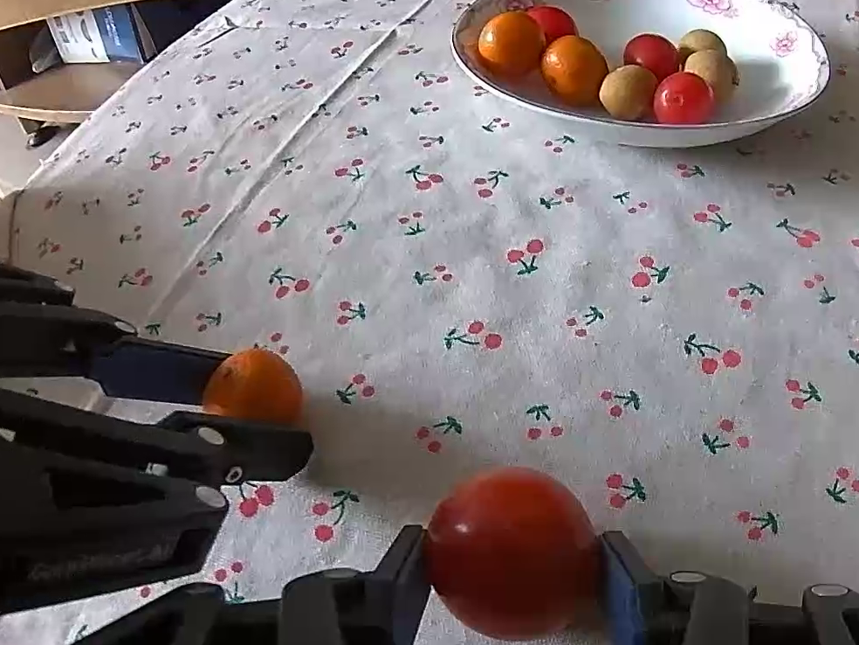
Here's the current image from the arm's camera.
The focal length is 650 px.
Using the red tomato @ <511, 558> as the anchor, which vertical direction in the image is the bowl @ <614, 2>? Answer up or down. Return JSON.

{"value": "up"}

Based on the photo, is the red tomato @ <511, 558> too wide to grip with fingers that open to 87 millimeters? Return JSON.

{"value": false}

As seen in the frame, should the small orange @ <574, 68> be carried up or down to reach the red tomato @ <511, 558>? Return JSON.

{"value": "down"}

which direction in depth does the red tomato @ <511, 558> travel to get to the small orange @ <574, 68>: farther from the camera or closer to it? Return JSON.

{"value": "farther"}

